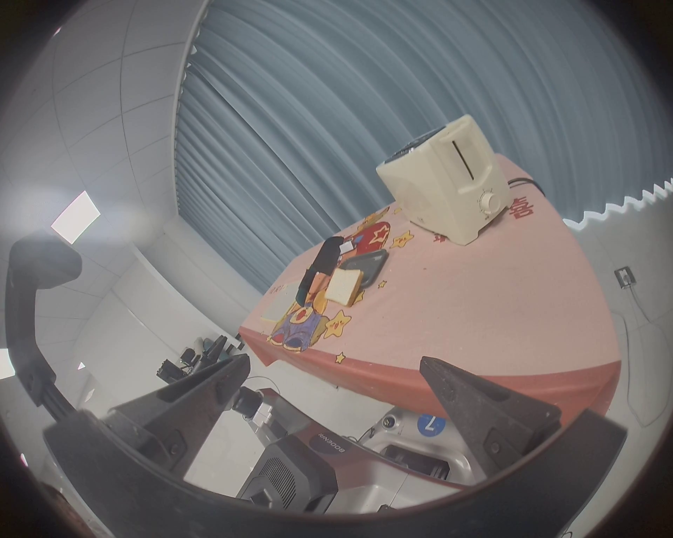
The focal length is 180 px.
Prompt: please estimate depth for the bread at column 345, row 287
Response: 38 cm

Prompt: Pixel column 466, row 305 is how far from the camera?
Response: 18 cm

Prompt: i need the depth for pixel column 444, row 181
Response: 21 cm

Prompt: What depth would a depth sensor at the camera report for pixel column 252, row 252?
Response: 263 cm

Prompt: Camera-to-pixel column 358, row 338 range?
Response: 27 cm

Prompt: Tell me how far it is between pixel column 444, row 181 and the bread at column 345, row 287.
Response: 26 cm

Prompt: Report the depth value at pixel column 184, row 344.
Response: 288 cm

